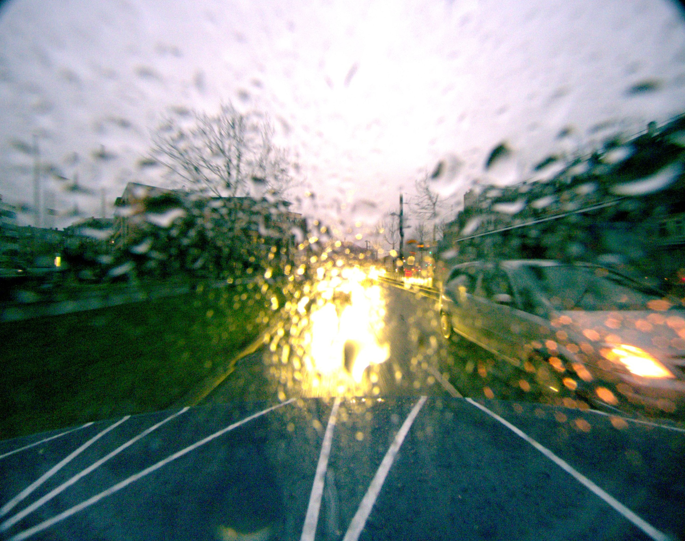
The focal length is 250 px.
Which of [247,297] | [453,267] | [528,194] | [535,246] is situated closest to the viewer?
[535,246]

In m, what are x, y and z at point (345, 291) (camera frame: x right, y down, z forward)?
(0.15, 0.99, 12.17)

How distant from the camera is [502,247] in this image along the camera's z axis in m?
8.14

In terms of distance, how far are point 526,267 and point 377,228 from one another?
2105 centimetres

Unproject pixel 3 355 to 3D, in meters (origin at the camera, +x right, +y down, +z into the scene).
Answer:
(-5.65, 1.42, 4.15)

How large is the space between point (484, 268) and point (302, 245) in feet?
43.0

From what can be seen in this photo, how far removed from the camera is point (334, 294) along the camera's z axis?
12.0m

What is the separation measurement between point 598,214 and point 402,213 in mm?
17450

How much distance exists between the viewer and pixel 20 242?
46.2 feet

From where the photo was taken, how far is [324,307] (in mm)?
11856

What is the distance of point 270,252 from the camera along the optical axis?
5891 cm

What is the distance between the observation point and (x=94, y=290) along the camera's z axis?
44.8ft

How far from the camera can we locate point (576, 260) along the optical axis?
6.24 m

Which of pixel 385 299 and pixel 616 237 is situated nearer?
pixel 616 237

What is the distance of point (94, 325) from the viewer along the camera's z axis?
6271 millimetres

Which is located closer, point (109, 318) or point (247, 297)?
point (109, 318)

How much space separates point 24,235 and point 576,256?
25.3 m

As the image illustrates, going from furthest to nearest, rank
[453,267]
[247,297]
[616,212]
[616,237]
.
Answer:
1. [247,297]
2. [453,267]
3. [616,237]
4. [616,212]

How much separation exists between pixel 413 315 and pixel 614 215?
5.31m

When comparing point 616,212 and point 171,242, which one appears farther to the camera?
point 171,242

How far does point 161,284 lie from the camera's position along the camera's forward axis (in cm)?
1909

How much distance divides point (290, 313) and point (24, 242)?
17.2 m

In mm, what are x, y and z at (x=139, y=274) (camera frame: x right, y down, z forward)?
(-18224, 332, 22476)
